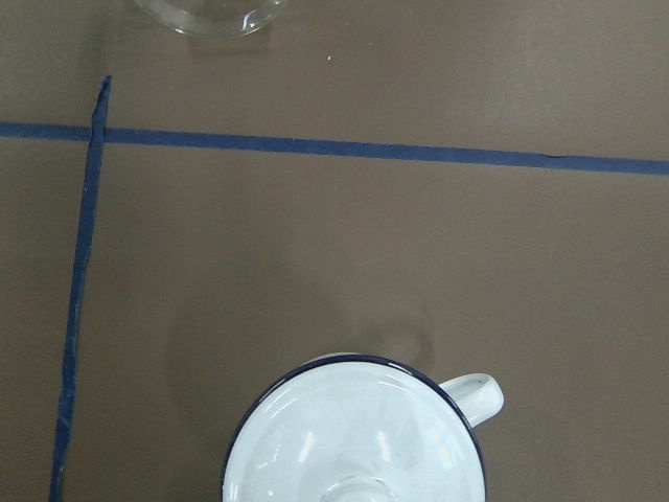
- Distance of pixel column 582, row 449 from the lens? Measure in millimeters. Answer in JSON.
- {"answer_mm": 301}
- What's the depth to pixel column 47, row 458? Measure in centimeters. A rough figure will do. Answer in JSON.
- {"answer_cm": 29}
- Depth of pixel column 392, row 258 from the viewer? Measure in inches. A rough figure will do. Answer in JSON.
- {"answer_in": 12}
